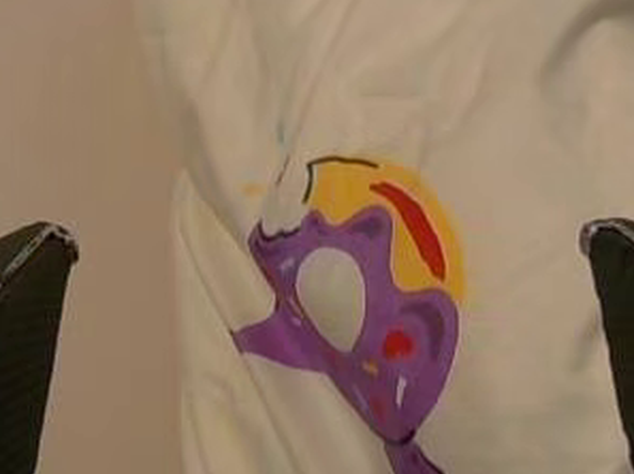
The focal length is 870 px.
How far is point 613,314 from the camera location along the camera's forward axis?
110 mm

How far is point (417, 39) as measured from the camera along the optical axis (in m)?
0.252

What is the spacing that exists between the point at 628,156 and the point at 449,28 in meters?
0.062

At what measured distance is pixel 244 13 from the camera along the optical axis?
0.306 m

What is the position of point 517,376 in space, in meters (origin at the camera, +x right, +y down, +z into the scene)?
(0.045, 0.032, 0.206)

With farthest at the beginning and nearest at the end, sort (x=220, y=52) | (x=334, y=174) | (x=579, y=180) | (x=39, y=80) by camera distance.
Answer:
(x=39, y=80) → (x=220, y=52) → (x=334, y=174) → (x=579, y=180)

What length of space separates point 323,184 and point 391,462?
0.270 feet

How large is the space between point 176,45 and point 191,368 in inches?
5.01

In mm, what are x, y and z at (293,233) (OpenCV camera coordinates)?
(-7, -1, 268)

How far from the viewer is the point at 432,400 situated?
0.223 meters

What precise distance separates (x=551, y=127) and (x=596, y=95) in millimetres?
16

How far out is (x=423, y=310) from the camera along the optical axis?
8.89 inches

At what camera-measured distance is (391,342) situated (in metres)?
0.234

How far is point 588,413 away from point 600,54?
9.7 centimetres

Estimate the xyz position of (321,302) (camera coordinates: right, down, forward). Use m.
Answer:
(0.001, 0.019, 0.258)

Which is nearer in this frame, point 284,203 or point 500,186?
point 500,186

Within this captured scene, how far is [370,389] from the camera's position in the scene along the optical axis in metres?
0.251

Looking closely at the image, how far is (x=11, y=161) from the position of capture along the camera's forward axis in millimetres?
423

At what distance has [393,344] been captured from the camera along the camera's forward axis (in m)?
0.233

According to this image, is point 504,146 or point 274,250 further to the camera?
point 274,250

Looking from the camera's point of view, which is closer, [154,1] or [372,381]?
[372,381]

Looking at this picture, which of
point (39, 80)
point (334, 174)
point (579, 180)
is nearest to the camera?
point (579, 180)

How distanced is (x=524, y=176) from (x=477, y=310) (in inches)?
1.42
